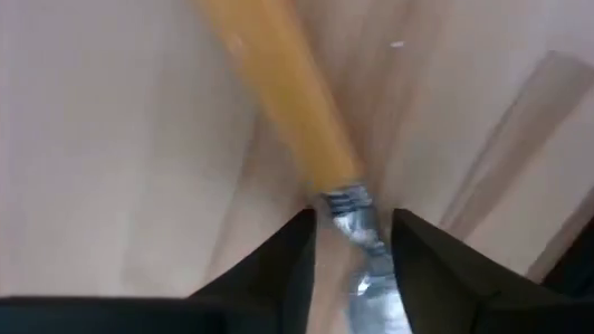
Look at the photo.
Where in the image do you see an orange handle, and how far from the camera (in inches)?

(275, 73), 3 inches

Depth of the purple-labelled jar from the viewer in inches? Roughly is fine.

not visible

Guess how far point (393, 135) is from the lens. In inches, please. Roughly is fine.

about 4 inches

